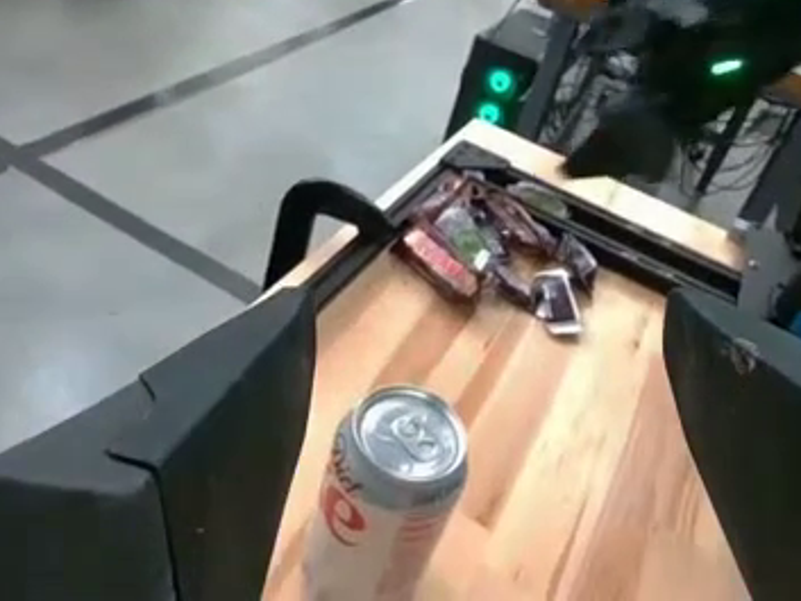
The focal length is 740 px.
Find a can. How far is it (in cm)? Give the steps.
Position in the image: (393, 479)
Opposite edges: (322, 482), (447, 515)
Span in pixels = sqrt((447 - 322)^2 + (515 - 482)^2) = 129 px
Real span: about 5.9 cm
Distance = focal length * real span / span in pixels = 740 * 5.9 / 129 = 33.8 cm
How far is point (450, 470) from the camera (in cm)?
32.9
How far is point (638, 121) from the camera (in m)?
0.427
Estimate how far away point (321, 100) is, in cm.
279.9
